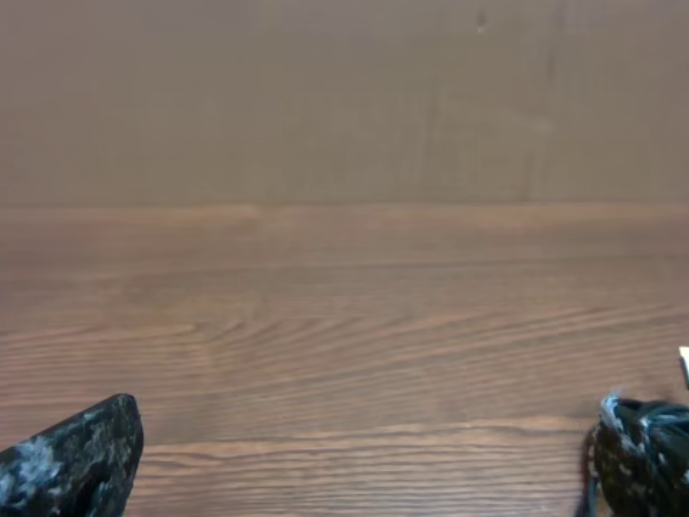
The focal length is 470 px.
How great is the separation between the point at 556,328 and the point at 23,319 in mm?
452

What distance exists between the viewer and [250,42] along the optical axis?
1.748ft

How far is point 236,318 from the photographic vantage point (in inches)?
16.03

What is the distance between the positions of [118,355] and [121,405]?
30.7 centimetres

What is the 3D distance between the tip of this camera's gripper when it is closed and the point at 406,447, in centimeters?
21.6

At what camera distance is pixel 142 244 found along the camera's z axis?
52.1cm

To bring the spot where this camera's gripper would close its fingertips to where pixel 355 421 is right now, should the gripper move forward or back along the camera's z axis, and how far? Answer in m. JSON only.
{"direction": "forward", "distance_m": 0.214}

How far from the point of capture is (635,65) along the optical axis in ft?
1.856

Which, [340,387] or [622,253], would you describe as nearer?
[340,387]

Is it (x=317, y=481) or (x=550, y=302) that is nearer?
(x=317, y=481)

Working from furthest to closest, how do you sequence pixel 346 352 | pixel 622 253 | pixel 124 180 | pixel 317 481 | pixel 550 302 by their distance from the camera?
pixel 124 180 → pixel 622 253 → pixel 550 302 → pixel 346 352 → pixel 317 481

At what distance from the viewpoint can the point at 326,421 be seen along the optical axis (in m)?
0.309

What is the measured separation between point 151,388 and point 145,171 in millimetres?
343

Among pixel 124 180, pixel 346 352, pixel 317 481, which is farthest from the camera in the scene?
pixel 124 180

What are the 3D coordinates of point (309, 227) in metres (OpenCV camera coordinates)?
(-0.041, -0.037, 0.564)

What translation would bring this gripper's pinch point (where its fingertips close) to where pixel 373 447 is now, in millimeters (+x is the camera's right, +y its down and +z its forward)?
(13, 85, 197)

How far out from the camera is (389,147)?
0.598m

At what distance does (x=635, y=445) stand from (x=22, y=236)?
61.9 cm

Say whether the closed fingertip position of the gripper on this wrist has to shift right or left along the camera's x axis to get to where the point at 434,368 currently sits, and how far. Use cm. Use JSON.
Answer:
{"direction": "right", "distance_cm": 6.3}

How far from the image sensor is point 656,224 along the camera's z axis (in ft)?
1.891

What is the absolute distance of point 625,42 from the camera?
0.552m

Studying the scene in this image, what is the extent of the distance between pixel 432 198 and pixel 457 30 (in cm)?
20.9

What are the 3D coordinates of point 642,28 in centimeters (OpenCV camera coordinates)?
(36.6, -28.4, 54.5)

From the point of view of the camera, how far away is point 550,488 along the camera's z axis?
0.264m

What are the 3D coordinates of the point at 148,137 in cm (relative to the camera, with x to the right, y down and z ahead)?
(-23.4, -14.6, 57.5)

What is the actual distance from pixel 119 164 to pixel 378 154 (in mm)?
319

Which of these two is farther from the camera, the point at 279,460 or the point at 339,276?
the point at 339,276
